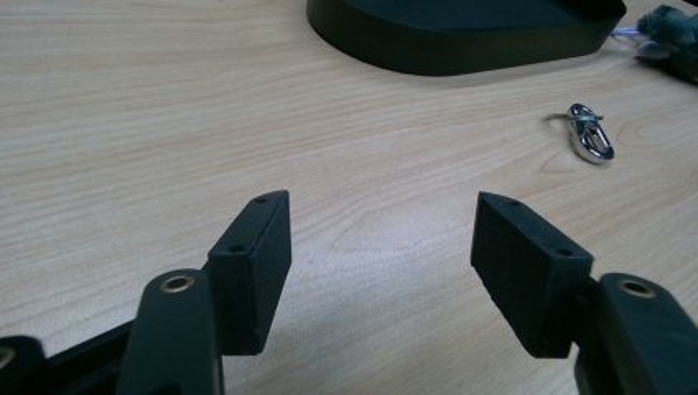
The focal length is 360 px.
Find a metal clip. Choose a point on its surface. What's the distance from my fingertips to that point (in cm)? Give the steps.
Where the fingertips would meet: at (381, 218), depth ≈ 11.2 cm
Metal clip: at (591, 147), depth ≈ 20.1 cm
Ahead = object depth - fingertip depth = 20.1 - 11.2 = 8.9 cm
Right of the fingertips ≈ 12.8 cm
Down from the fingertips ≈ -3.5 cm
Distance = sqrt(ahead^2 + right^2 + down^2) = sqrt(8.9^2 + 12.8^2 + (-3.5)^2) = 16.0 cm
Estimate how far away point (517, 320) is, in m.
0.079
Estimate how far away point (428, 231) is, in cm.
15.4
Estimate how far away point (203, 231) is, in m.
0.137
